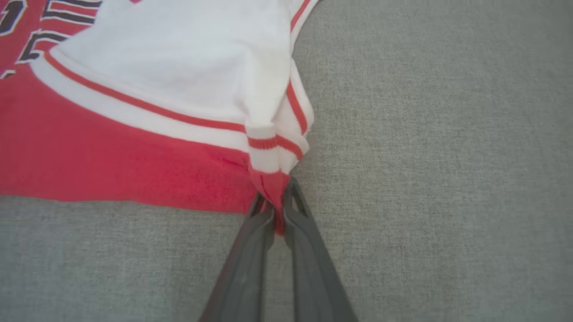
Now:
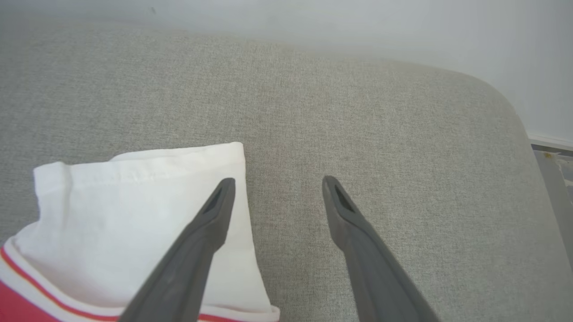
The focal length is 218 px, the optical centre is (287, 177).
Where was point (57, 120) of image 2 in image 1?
out of view
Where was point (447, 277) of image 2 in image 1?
[485, 30]
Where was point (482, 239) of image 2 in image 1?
[514, 14]
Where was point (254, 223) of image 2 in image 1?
out of view
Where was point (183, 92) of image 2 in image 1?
out of view
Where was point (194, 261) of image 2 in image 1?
on the gripper
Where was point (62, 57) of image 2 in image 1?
out of view
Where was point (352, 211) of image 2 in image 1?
on the gripper
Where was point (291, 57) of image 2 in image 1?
out of view
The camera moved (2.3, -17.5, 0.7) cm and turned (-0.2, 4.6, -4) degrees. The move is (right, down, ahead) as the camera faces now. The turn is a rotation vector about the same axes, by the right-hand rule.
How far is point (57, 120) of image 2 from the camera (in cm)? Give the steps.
Match in image 1: out of view, so can't triangulate
Depth by eye ~ 15.4 cm
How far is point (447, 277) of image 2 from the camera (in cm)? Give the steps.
Match in image 1: (485, 30)
Lens distortion: too large to triangulate
Depth by eye ~ 15.7 cm
